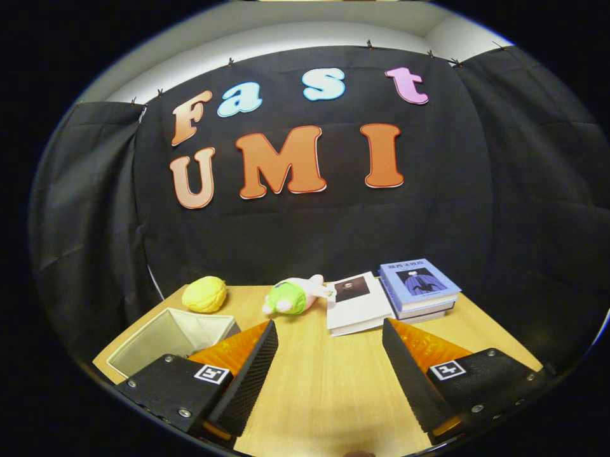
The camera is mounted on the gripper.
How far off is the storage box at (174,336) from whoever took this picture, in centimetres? I'd say 35.8 centimetres.
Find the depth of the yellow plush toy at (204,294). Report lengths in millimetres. About 632 millimetres.
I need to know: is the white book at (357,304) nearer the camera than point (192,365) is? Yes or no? No
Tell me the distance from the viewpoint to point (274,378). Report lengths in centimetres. Maybe 30.8 centimetres.
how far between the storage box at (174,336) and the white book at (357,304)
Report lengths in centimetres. 47.6 centimetres or so.
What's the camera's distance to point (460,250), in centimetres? Point (460,250) sits about 72.4 centimetres away.
